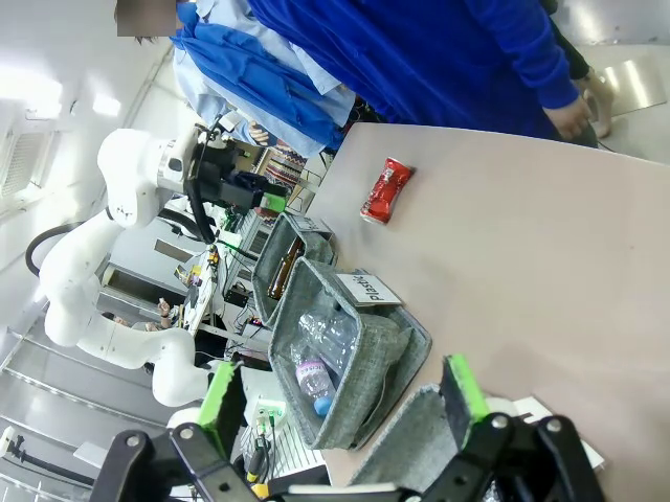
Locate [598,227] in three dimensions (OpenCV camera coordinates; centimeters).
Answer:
(27.0, -3.2, 32.5)

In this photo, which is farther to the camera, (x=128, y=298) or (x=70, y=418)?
(x=128, y=298)

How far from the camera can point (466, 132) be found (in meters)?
0.57

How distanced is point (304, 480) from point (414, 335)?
49.0 centimetres

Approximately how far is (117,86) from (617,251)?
4.58 m

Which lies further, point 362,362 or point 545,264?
point 362,362

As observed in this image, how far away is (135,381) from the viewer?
3.78 metres

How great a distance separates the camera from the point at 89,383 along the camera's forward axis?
328.1cm

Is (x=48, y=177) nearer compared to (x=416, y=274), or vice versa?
(x=416, y=274)

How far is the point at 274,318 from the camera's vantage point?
0.85 metres

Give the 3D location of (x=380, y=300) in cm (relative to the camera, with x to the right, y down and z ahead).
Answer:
(6.6, 6.2, 55.1)

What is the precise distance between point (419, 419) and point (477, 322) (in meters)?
0.14

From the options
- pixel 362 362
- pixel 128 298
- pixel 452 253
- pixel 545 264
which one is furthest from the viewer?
pixel 128 298

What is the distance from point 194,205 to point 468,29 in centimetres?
52.4

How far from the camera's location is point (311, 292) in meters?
0.72

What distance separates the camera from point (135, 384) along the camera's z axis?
3.73m

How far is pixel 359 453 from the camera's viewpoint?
1.709 ft

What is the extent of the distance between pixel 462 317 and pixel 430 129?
15.12 inches

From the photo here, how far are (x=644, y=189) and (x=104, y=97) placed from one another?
431.1cm

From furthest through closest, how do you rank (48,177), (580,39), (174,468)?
(48,177) > (580,39) > (174,468)

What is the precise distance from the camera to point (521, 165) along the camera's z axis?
0.45 metres

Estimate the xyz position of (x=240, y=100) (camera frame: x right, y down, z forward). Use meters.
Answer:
(-0.297, -0.491, 1.092)

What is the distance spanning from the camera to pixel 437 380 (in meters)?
0.45
